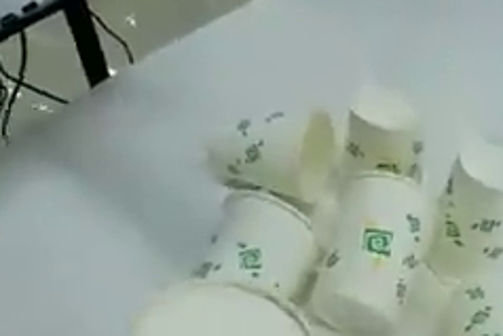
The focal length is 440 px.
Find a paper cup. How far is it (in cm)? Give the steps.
Pixel: (265, 248)
Endpoints: (219, 230), (310, 270)
Span in the image = sqrt((310 - 219)^2 + (270 - 230)^2) = 99 px
Real span: about 6.0 cm
Depth = focal length * real span / span in the image = 440 * 6.0 / 99 = 26.7 cm
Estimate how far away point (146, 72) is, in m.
0.57
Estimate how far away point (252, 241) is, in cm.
24.5
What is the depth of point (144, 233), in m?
0.35
